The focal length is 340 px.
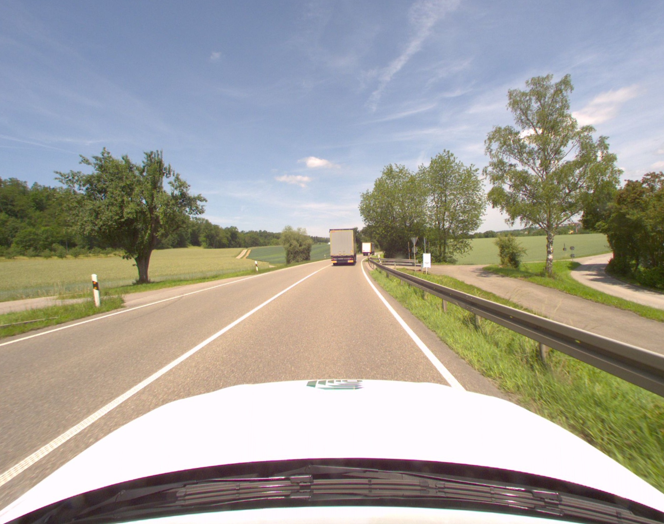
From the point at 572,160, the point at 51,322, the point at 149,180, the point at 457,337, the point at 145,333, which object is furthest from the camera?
the point at 149,180

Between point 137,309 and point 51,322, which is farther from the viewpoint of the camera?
point 137,309

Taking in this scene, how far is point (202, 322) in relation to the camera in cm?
774

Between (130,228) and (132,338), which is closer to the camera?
(132,338)

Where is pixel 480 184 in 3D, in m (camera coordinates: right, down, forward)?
(19.99, -10.35, 45.91)

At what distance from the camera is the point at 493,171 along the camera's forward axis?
28429 mm

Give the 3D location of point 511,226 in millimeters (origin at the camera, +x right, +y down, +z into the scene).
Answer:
(14188, -2766, 27133)

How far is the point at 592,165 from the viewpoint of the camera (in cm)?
2550

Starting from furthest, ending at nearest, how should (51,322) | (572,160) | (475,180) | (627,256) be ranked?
(475,180), (627,256), (572,160), (51,322)

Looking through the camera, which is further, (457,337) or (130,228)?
(130,228)

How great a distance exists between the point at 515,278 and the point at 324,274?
1548cm

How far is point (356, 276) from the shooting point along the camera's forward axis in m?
21.1

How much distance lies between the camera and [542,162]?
2522 cm

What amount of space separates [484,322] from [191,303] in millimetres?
8704

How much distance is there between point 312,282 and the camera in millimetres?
17890

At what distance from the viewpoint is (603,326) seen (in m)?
14.5

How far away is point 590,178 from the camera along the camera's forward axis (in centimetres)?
2372

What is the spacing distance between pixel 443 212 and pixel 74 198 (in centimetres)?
3905

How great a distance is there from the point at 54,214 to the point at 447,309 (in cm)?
3123

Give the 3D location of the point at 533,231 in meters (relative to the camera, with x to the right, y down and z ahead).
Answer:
(16.33, -2.49, 27.79)

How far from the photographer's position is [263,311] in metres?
9.19

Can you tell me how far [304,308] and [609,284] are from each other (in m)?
33.5

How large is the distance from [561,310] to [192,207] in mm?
25122
